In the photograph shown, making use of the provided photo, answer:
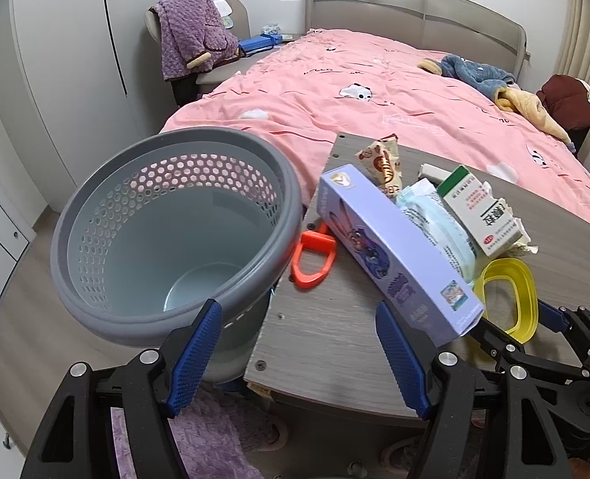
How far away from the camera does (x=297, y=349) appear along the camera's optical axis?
6.60 inches

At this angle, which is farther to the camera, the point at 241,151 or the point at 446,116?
the point at 446,116

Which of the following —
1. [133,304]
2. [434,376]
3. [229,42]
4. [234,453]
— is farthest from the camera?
[229,42]

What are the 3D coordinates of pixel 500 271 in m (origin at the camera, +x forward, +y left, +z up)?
(0.178, -0.180, -0.028)

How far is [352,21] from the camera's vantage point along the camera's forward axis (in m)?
1.495

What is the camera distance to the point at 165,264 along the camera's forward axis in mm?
411

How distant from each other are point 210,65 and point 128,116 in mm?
523

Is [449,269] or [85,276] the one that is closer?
[449,269]

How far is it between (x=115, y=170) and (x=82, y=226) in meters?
0.085

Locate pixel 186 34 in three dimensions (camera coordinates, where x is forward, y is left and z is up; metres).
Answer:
(0.842, 0.493, 0.924)

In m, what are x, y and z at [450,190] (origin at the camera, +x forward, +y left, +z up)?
(0.196, -0.133, 0.043)

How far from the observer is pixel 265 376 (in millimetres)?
156

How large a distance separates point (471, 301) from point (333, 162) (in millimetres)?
213

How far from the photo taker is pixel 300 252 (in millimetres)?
213

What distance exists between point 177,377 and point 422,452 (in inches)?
2.80

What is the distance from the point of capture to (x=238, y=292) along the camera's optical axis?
169 mm

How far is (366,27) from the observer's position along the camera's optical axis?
1501 mm

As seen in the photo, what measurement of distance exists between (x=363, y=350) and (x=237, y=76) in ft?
2.791

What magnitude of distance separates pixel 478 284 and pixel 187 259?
0.430 meters

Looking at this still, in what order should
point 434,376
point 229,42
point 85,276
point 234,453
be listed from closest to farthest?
1. point 434,376
2. point 85,276
3. point 234,453
4. point 229,42

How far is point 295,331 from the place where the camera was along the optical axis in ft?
0.578

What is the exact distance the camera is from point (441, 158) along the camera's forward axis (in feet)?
1.007

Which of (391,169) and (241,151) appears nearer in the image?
(391,169)
